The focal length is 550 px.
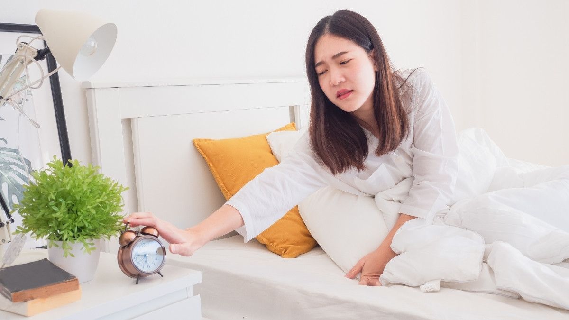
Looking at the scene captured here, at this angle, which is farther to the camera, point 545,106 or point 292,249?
point 545,106

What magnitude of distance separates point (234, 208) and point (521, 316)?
72 centimetres

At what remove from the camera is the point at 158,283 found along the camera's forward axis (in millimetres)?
1090

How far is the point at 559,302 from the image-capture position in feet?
3.51

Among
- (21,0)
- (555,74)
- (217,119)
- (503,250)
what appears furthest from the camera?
(555,74)

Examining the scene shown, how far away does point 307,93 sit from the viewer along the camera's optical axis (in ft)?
7.42

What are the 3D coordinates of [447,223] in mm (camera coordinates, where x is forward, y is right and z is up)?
(1493, 440, -170)

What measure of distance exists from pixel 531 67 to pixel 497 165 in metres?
1.79

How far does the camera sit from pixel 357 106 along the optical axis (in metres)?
1.52

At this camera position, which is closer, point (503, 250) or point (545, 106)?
point (503, 250)

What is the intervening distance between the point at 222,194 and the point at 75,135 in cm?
55

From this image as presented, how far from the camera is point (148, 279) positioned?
3.66ft

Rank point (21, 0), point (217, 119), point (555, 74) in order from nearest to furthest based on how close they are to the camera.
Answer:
1. point (21, 0)
2. point (217, 119)
3. point (555, 74)

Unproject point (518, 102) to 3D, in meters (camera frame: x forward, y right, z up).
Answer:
(3.49, 1.48, 0.36)

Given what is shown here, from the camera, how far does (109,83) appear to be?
5.24 ft

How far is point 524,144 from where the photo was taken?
349cm

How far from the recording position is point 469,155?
1769mm

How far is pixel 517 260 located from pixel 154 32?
126 cm

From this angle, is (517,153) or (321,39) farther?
(517,153)

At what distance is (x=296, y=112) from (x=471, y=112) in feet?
6.05

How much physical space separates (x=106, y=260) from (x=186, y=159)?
575 millimetres

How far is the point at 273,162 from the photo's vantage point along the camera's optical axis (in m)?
1.89

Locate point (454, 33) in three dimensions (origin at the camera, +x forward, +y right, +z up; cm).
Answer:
(353, 109, 81)
